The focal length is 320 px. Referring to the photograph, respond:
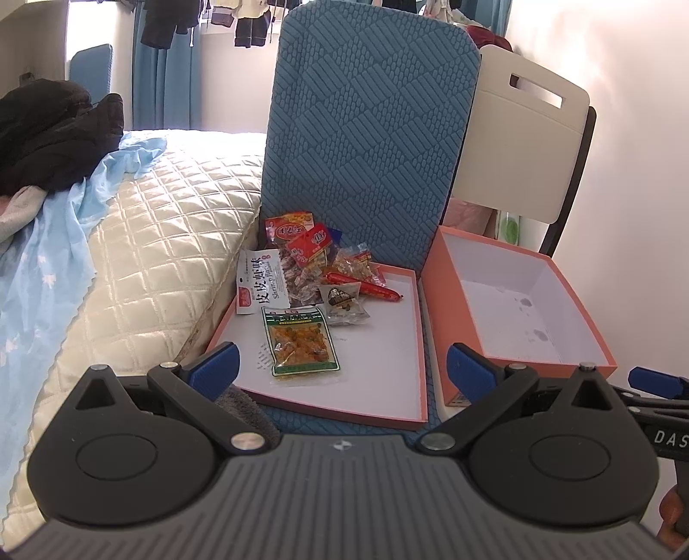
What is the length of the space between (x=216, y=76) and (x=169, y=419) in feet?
9.254

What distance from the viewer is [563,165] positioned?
596mm

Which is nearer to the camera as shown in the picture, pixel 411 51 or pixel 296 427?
pixel 296 427

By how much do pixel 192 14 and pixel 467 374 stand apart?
186.7 cm

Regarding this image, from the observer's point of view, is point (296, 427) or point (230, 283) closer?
point (296, 427)

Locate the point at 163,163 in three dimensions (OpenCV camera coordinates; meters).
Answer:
(-0.432, -0.246, 0.630)

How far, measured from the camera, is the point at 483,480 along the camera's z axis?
0.151ft

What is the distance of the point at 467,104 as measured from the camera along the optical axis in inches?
20.20

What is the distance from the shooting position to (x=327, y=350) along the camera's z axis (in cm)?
48.3

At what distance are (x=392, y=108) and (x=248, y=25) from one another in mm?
1478

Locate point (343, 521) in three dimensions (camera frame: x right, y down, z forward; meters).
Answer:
(-0.001, 0.039, 0.040)

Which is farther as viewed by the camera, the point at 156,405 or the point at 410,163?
the point at 410,163

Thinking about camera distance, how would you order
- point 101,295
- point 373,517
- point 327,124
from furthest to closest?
point 327,124
point 101,295
point 373,517

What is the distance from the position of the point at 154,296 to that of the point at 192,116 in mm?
2678

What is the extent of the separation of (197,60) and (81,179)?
2266 millimetres

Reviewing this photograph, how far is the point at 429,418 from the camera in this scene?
0.418 m

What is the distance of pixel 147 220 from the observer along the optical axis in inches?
17.76

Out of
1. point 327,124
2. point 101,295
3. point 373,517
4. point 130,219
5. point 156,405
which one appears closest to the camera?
point 373,517

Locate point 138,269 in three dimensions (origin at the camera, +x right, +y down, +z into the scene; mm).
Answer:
(-284, -2, 369)

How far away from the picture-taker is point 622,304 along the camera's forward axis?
22.93 inches

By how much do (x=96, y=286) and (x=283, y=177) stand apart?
0.404 metres

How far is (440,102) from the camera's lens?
516 millimetres

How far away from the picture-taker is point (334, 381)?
449 millimetres
